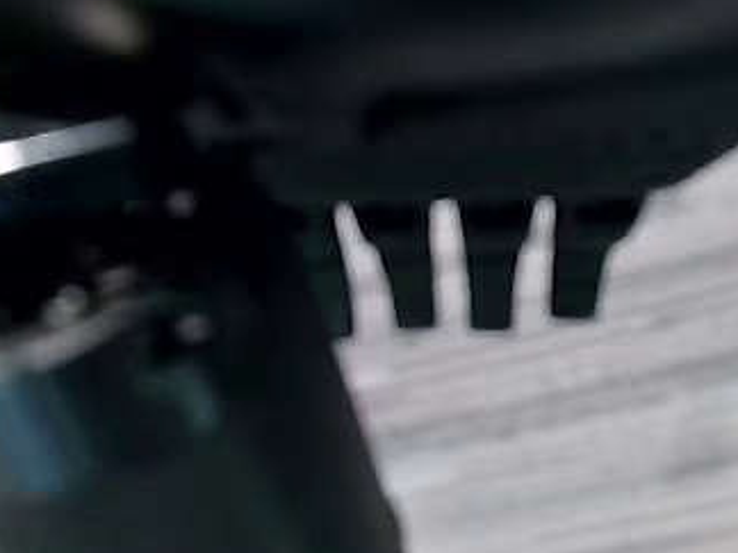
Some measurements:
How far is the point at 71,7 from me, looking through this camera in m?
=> 0.054 meters
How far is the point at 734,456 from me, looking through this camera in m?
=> 0.545 meters
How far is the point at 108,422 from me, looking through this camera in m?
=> 0.064 meters
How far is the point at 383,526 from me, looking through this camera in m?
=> 0.085 meters
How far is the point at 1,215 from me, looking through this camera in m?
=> 0.069 meters
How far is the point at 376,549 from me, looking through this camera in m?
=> 0.083 meters
